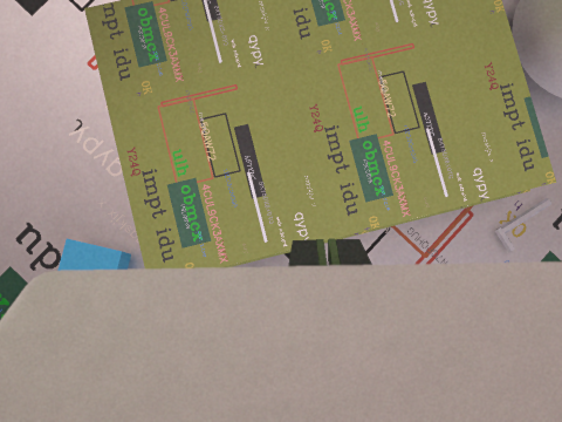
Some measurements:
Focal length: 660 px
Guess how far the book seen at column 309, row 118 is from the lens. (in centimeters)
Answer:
37.8
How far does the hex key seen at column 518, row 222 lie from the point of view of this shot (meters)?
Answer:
0.410
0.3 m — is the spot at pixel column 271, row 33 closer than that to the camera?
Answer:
nope
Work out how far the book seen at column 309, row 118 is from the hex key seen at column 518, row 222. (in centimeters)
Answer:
14.6
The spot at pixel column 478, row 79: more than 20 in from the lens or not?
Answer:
nope
